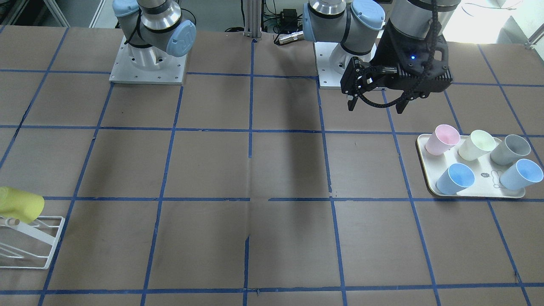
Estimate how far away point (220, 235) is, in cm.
79.7
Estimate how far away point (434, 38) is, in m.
0.419
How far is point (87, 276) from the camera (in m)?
0.731
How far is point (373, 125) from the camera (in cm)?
100.2
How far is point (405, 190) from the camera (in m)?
0.890
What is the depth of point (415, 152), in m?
0.952
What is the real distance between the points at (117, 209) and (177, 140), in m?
0.261
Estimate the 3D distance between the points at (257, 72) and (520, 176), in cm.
88.9
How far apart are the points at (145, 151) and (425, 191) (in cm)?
85.8
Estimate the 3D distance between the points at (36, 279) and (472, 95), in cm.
145.6
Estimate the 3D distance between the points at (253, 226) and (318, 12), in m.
0.664
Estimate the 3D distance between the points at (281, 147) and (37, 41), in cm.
103.0
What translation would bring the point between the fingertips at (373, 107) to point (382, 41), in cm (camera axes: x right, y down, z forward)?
-2.8, -7.8, -12.0
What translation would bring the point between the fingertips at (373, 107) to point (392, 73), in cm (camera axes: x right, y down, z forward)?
-3.3, -1.8, -16.9
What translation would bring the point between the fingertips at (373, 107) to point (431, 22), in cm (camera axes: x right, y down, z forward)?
0.9, -7.7, -18.6
